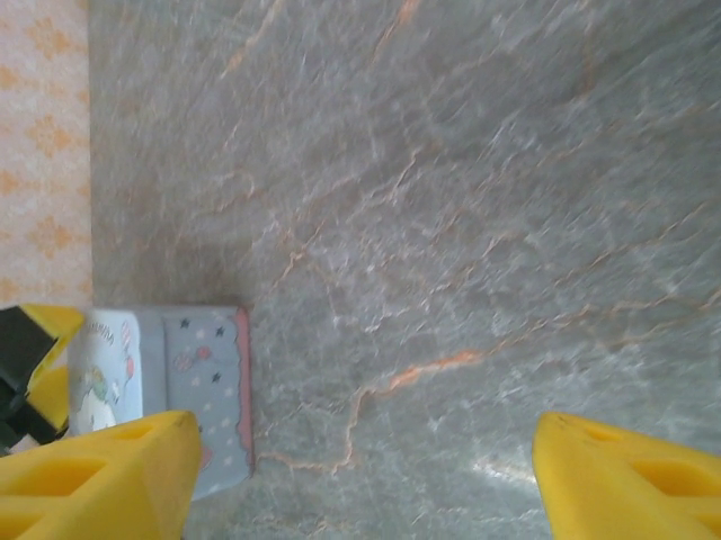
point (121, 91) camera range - 0.50 m
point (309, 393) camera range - 0.26 m
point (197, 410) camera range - 0.28 m
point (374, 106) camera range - 0.23 m
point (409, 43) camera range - 0.21 m
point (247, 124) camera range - 0.31 m
